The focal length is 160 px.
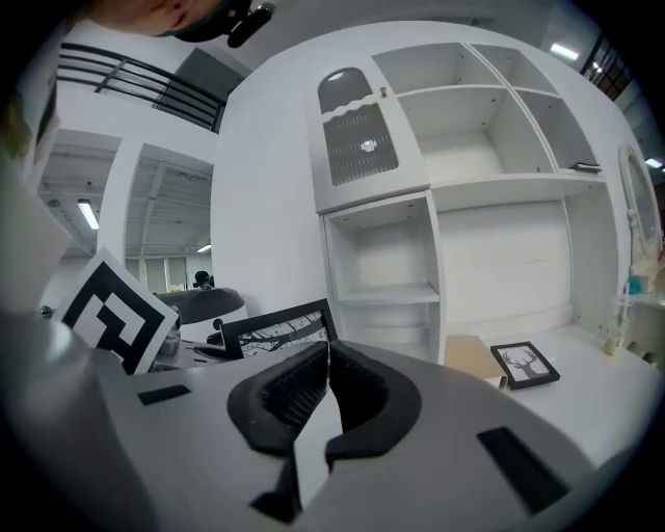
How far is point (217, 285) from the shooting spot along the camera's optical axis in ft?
3.998

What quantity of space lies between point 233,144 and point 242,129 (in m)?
0.172

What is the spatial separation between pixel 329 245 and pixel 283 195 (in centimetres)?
57.9

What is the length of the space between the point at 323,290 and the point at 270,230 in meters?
0.479

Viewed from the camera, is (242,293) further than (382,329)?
Yes

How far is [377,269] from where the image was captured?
2.000ft

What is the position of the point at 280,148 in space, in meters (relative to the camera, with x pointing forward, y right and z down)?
(0.840, -0.331, -0.736)

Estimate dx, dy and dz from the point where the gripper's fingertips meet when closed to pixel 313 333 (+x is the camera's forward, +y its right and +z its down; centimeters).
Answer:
(9.6, -1.9, 4.2)

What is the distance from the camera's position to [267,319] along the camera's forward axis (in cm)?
16.7

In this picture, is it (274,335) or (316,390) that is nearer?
(316,390)

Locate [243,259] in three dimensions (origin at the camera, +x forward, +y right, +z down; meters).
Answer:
(1.008, -0.616, -0.029)

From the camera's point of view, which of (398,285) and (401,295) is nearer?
(401,295)

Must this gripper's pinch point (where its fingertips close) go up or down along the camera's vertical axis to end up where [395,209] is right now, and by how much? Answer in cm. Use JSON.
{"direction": "up", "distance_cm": 20.2}

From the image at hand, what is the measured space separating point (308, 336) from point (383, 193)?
0.340m

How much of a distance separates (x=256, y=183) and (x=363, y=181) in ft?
2.939

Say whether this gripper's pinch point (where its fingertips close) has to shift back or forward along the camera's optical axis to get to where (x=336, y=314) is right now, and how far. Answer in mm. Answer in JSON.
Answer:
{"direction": "forward", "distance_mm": 322}

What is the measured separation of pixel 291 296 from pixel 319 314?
63.5 centimetres

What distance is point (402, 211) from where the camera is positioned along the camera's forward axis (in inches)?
16.71

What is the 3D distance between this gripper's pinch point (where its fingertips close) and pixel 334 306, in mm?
330

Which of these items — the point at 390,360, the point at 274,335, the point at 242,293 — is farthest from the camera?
the point at 242,293

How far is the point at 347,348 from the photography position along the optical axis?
9.3 cm

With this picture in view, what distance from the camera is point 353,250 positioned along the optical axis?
603 mm

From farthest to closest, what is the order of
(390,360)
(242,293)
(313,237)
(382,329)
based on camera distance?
(242,293) > (313,237) > (382,329) > (390,360)

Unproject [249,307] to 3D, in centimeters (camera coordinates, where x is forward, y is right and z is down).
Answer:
(99.4, -56.9, 30.3)

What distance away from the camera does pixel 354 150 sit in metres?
0.370

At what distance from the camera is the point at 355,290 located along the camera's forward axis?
0.549 m

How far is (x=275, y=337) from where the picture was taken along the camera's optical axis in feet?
0.551
